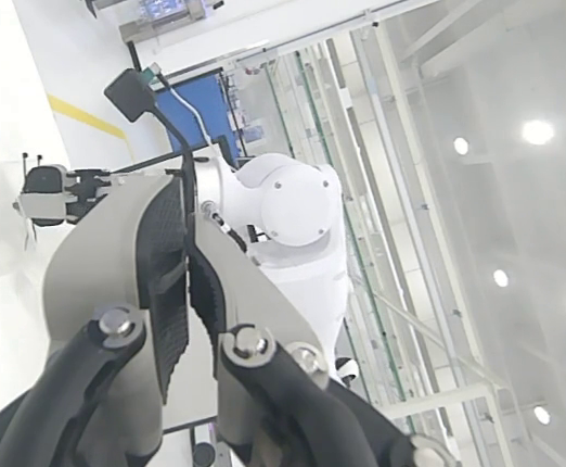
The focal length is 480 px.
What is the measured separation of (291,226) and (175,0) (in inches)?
123.19

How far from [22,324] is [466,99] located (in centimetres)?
421.2

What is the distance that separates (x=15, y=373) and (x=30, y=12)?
193.3cm

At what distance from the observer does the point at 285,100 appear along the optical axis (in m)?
4.522

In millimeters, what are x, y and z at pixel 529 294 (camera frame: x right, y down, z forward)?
(1800, 435, 4274)

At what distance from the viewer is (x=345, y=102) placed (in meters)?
4.549

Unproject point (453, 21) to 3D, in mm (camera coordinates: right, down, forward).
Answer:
(1236, -1639, 3935)

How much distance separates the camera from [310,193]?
42.0cm

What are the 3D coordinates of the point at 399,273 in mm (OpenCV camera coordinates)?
(985, 335, 4813)

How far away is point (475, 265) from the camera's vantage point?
15.006 ft

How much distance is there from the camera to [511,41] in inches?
146.47

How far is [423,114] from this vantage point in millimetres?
4489

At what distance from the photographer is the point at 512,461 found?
16.034ft

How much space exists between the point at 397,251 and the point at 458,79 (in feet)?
5.158

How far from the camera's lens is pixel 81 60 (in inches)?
87.11

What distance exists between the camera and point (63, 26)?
2100mm
